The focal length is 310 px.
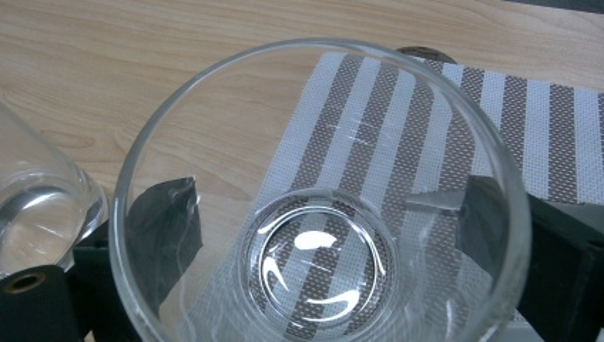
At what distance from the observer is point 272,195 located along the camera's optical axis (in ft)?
0.485

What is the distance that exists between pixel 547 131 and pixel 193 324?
18.5 centimetres

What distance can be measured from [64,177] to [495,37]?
0.255m

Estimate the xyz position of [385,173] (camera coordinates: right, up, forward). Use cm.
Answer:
(4.1, -0.1, 15.0)

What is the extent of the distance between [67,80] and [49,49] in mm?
41

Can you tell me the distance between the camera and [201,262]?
13.5cm

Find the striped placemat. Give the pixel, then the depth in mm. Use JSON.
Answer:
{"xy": [513, 113], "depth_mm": 162}

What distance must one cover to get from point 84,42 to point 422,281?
257 millimetres

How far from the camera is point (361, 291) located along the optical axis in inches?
4.92

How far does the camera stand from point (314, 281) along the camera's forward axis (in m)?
0.128

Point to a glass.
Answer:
[321,207]

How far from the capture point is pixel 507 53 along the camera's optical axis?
7.21 inches

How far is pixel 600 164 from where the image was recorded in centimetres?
14.5

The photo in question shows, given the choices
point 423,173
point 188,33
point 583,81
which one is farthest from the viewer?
point 188,33

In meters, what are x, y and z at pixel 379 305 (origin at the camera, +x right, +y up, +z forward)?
(0.031, -0.053, 0.122)

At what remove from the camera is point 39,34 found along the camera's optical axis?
8.74 inches

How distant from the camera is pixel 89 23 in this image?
0.738 ft

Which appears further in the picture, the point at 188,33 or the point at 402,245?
the point at 188,33
